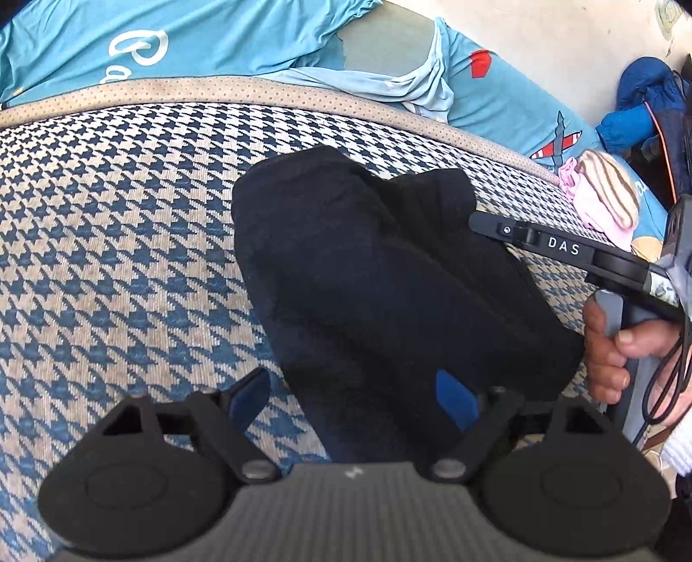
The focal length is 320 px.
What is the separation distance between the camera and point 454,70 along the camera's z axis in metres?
0.38

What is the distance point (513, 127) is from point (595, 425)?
59.7 cm

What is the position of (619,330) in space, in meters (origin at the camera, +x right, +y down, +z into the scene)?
(0.210, 0.025, 0.190)

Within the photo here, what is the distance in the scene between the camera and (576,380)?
0.26 m

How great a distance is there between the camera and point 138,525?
0.04 meters

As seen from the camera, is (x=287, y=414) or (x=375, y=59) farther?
(x=375, y=59)

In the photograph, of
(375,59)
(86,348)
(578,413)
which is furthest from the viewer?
(375,59)

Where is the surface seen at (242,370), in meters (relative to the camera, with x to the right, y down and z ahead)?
(-0.061, 0.039, 0.168)

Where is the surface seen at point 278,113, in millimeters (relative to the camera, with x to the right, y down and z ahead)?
(-82, -204, 308)

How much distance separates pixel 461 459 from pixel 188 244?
199 mm

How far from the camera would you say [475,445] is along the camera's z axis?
69mm

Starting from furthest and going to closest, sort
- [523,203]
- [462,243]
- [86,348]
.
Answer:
1. [523,203]
2. [462,243]
3. [86,348]

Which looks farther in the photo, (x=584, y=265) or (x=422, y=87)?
(x=422, y=87)

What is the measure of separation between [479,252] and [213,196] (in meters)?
0.21

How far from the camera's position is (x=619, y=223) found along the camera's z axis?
50.1 centimetres

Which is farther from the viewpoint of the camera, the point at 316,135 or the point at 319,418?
the point at 316,135

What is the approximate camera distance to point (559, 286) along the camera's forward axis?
0.34 metres

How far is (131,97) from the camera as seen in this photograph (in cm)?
23.9

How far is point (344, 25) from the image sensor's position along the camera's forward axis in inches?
11.51

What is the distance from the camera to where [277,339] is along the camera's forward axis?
0.16 m

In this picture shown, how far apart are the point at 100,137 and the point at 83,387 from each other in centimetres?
23.4

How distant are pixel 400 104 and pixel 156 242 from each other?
0.37 metres

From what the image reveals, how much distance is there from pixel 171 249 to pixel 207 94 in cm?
21.9
